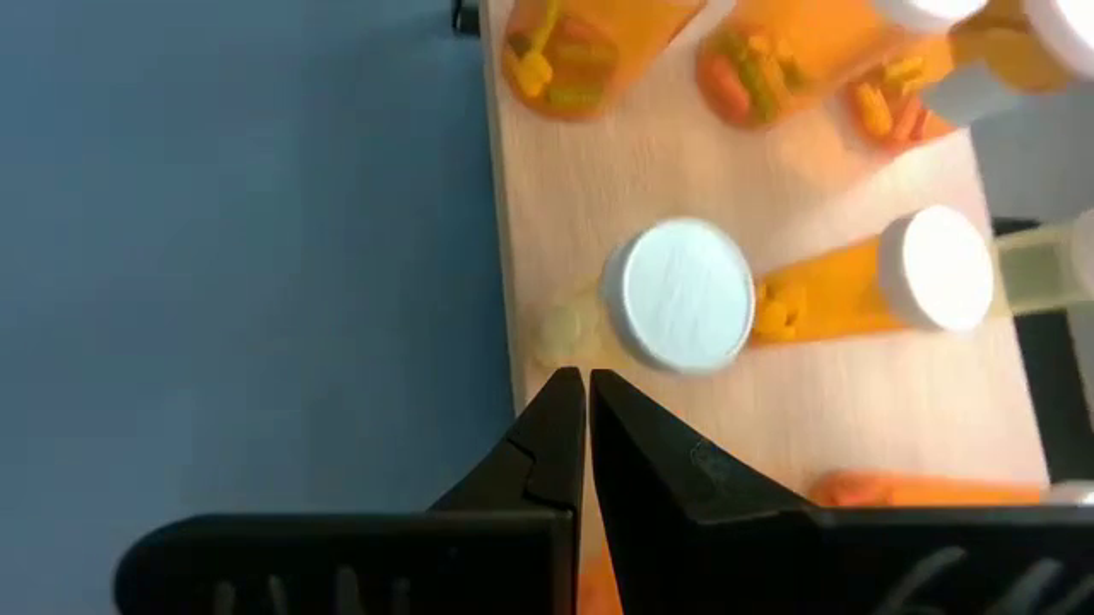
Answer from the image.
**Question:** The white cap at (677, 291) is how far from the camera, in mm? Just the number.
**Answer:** 102

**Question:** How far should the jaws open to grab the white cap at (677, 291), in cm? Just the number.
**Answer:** 2.8

